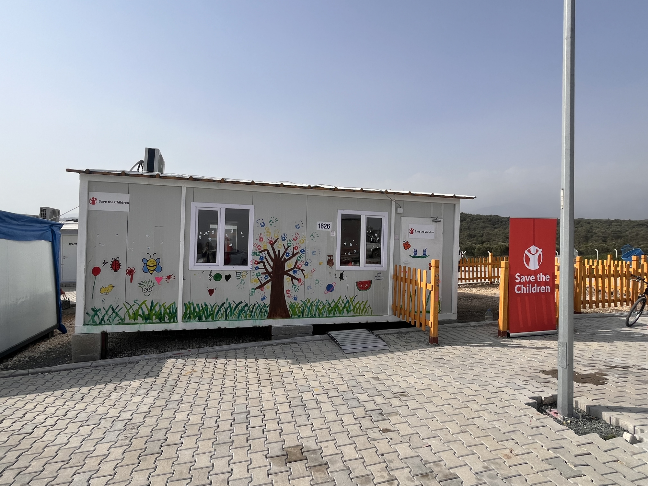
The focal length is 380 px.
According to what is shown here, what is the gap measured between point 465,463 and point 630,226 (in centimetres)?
7968

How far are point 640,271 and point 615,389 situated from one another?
769 cm

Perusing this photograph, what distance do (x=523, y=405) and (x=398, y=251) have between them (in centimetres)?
428

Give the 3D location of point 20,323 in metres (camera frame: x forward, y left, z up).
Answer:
(7.36, 5.86, -1.56)

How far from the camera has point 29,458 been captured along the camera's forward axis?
11.0 feet

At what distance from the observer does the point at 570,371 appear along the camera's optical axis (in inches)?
158

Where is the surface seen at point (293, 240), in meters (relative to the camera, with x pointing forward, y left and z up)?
(7.59, 0.60, 0.05)

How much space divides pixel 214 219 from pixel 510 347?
5.81 metres

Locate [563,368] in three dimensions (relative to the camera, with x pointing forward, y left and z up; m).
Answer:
(4.02, -2.53, -1.32)

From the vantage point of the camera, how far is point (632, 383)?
4.87 m

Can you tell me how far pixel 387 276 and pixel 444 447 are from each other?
4790mm

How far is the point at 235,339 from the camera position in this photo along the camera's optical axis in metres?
7.83

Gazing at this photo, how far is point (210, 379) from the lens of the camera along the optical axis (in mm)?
5258

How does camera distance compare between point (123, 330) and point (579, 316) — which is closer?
point (123, 330)

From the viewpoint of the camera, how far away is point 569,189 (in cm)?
402

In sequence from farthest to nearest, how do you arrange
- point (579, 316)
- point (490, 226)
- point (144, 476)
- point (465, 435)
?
point (490, 226) > point (579, 316) > point (465, 435) > point (144, 476)

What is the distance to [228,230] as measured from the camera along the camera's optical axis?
7.28 m

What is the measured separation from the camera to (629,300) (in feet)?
33.3

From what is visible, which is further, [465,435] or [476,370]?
[476,370]

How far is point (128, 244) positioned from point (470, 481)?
6.33m

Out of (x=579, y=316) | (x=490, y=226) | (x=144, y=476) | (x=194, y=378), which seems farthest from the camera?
(x=490, y=226)

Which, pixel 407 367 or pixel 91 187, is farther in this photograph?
pixel 91 187

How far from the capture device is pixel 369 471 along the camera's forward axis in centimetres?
309
